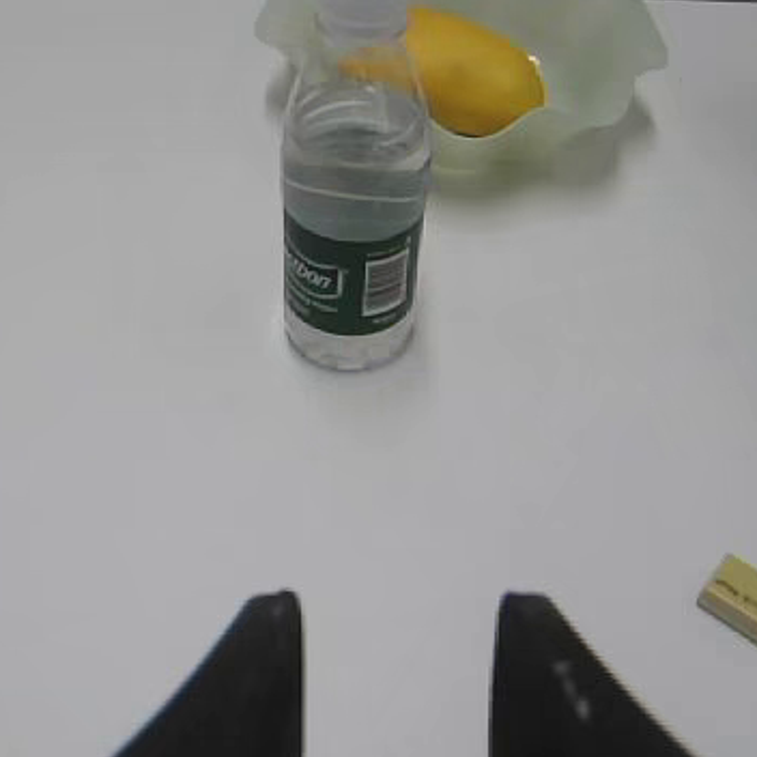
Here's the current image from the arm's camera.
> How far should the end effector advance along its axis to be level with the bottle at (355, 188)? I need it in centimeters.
30 cm
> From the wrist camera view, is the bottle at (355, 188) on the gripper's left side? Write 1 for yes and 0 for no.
1
